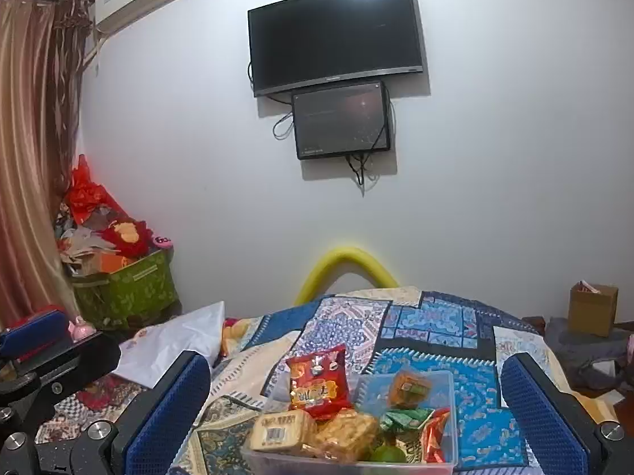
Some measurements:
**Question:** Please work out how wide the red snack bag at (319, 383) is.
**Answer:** 78 millimetres

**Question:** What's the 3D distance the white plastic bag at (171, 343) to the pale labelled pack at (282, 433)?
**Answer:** 790 millimetres

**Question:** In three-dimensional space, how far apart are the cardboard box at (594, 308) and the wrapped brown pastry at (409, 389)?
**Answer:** 1122 millimetres

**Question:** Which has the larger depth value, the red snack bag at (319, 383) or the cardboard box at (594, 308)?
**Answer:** the cardboard box

